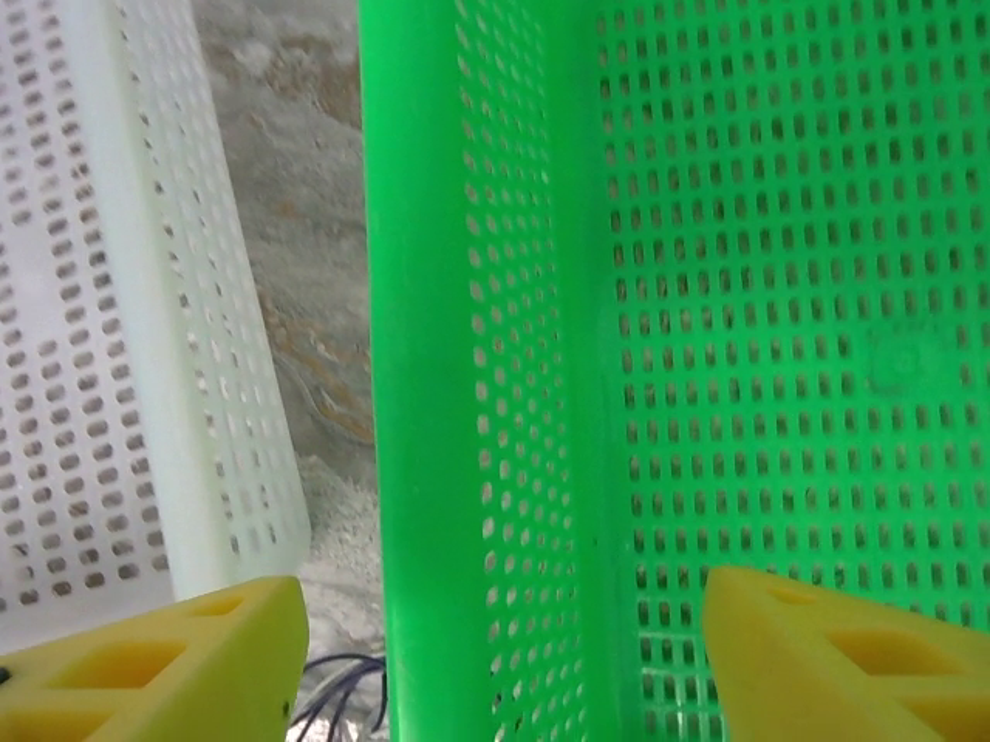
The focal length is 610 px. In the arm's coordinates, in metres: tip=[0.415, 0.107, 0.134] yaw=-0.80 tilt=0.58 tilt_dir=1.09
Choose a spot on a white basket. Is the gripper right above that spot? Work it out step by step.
White basket: at (98, 398)
Spot straight below the gripper: (557, 530)
Gap right in the image ≈ -0.184 m
Gap up in the image ≈ 0.043 m
Image right, in the arm's axes = (cos(yaw), sin(yaw)) = (cos(-0.80), sin(-0.80)) = (0.697, -0.717)
Image up, in the arm's axes = (-sin(yaw), cos(yaw)) = (0.717, 0.697)
Move = gap right × image right + gap up × image up = -0.184 × (0.697, -0.717) + 0.043 × (0.717, 0.697) = (-0.097, 0.162) m
New position = tip + move = (0.415, 0.107) + (-0.097, 0.162) = (0.318, 0.269) m
Length of the move = √((-0.097)² + 0.162²) = 0.189 m
Lined up (within 0.02 m)? 0.189 ≥ 0.02, so no
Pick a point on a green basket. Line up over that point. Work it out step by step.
Green basket: at (678, 235)
Spot straight below the gripper: (557, 530)
Gap right in the image ≈ 0.038 m
Gap up in the image ≈ 0.090 m
Image right, in the arm's axes = (cos(yaw), sin(yaw)) = (cos(-0.80), sin(-0.80)) = (0.697, -0.717)
Image up, in the arm's axes = (-sin(yaw), cos(yaw)) = (0.717, 0.697)
Move = gap right × image right + gap up × image up = 0.038 × (0.697, -0.717) + 0.090 × (0.717, 0.697) = (0.091, 0.035) m
New position = tip + move = (0.415, 0.107) + (0.091, 0.035) = (0.506, 0.142) m
Length of the move = √(0.091² + 0.035²) = 0.097 m
Lined up to begin with (within 0.02 m)? 0.097 ≥ 0.02, so no
